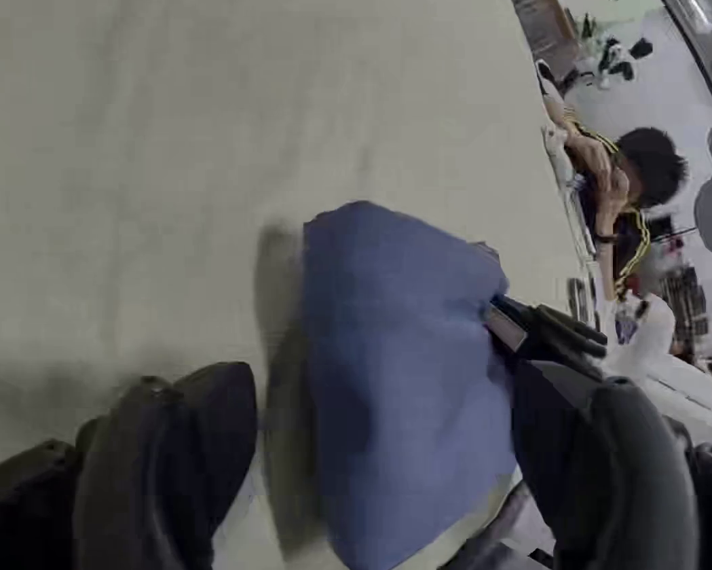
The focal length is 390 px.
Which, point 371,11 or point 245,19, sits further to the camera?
point 371,11

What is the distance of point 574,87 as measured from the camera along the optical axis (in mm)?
3393

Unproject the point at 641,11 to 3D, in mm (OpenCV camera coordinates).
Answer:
(3554, -3142, 3003)

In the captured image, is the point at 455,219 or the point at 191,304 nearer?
the point at 191,304

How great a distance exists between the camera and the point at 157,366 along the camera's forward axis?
122 mm

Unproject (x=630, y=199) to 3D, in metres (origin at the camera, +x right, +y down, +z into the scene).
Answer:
(0.711, -0.186, 0.820)

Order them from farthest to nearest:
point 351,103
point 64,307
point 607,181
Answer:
point 607,181 > point 351,103 > point 64,307

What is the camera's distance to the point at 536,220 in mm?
484

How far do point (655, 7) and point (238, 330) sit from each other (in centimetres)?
562.7

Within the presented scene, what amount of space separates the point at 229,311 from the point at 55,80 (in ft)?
0.345

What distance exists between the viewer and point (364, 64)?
0.230 m

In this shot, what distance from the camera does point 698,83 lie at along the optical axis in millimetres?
3941

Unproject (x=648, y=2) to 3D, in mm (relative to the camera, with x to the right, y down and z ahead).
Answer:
(3684, -3267, 2922)

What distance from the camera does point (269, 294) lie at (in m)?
0.159

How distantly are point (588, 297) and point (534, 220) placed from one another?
1.038 feet

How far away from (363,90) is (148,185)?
0.158m

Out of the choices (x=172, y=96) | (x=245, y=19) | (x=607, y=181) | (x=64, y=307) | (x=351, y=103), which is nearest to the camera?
(x=64, y=307)

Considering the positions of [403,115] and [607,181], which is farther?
[607,181]

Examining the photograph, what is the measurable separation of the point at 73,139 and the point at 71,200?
0.067 feet

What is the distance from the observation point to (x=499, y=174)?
401mm

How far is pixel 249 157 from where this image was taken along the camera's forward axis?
0.155 m

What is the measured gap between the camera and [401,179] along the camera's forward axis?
0.243m

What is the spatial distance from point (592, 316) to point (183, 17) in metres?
0.769
